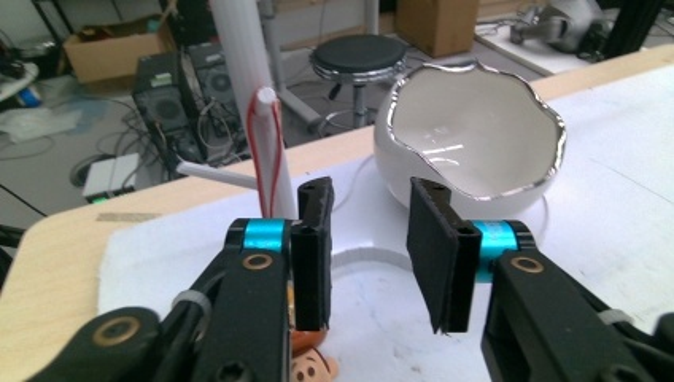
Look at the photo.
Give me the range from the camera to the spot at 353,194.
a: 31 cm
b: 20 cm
a
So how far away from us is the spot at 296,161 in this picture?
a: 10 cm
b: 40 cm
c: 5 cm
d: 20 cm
b
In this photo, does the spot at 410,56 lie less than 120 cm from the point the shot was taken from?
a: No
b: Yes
a
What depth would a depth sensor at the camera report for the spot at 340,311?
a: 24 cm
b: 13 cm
a
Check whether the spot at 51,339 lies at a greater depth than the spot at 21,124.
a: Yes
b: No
b
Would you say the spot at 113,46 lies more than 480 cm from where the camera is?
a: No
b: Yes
a
